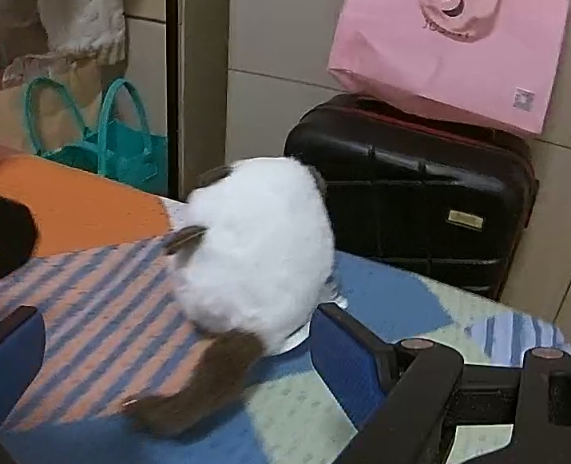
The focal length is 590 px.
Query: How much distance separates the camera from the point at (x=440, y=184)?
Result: It's 0.754 m away.
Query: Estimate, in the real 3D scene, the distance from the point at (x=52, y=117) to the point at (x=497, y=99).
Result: It comes to 0.806 m.
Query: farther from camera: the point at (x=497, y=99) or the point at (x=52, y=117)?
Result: It's the point at (x=52, y=117).
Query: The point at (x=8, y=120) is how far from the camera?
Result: Roughly 1.015 m.
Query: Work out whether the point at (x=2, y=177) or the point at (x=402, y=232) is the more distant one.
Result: The point at (x=402, y=232), by depth.
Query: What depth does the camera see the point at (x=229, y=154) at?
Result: Roughly 1.132 m from the viewpoint.
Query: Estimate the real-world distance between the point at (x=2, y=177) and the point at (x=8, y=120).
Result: About 0.752 m apart.
